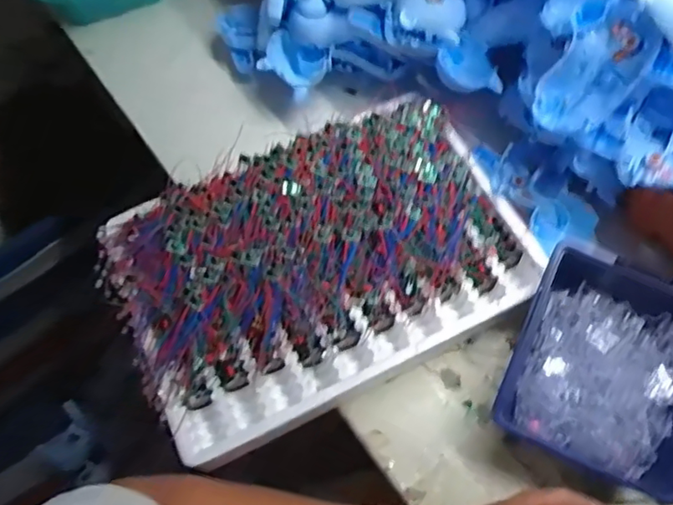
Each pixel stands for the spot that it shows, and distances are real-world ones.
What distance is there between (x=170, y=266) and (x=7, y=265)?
1.916 feet

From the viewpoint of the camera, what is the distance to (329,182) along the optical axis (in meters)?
0.531

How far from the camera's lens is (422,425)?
0.482 meters

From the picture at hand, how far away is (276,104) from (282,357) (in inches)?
13.43

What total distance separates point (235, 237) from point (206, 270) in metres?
0.039

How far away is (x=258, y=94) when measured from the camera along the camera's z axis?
69.6cm

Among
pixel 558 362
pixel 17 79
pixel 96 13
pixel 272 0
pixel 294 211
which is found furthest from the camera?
pixel 17 79

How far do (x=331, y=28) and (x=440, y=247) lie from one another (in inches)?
10.72

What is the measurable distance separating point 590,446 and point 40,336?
3.173 ft

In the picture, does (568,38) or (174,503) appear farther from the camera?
(568,38)

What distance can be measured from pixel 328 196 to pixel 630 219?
11.38 inches

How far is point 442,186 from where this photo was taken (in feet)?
1.731

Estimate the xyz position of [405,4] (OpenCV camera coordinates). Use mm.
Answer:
(66, -236, 541)

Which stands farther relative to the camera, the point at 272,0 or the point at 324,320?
the point at 272,0

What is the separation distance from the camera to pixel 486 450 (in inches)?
18.59

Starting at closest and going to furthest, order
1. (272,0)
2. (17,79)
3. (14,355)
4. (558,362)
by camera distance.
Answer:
(558,362)
(272,0)
(17,79)
(14,355)

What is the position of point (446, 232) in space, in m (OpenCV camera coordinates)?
(0.099, -0.018, 0.510)

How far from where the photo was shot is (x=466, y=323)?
48.0 centimetres

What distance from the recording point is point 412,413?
488 millimetres

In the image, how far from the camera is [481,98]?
2.107ft

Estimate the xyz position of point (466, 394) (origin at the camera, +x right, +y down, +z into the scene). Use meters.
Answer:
(0.114, 0.123, 0.492)

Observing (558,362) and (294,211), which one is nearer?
(558,362)

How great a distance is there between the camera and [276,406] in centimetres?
47.6
